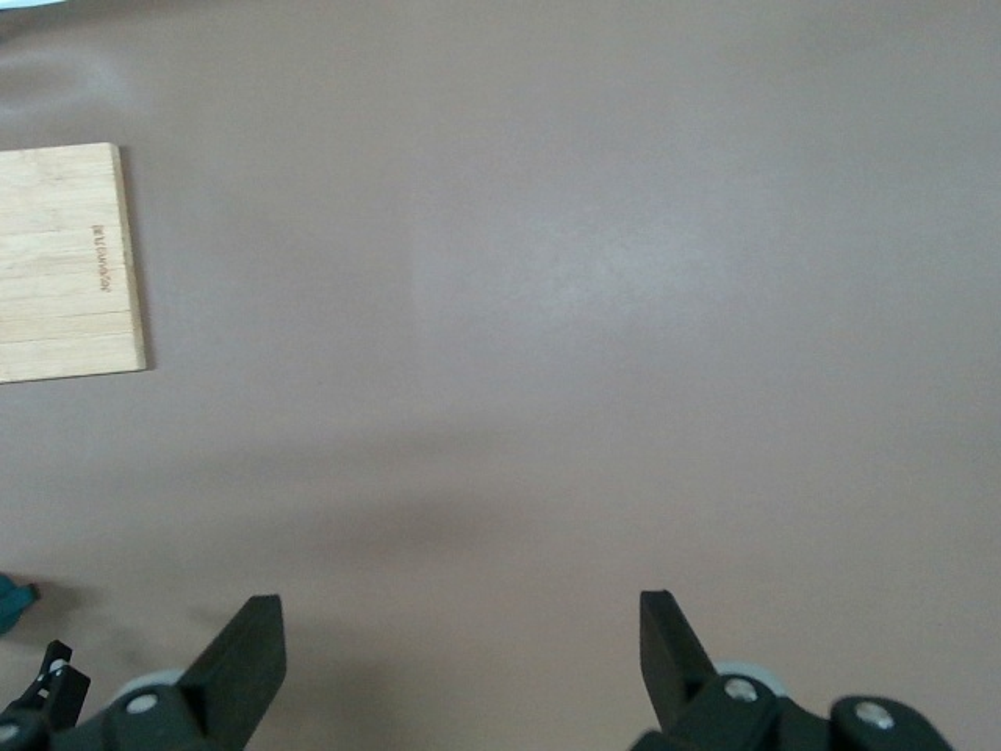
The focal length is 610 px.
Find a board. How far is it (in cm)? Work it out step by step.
Location: (71, 321)
Edge pixels: (52, 147), (73, 375)
Apparent span = sqrt((73 - 52)**2 + (375 - 147)**2) = 229 px
Actual span ~ 23.5 cm
Depth = focal length * actual span / apparent span = 610 * 23.5 / 229 = 62.6 cm
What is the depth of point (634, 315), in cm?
64.2
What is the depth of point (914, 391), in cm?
64.5
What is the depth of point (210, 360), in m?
0.650
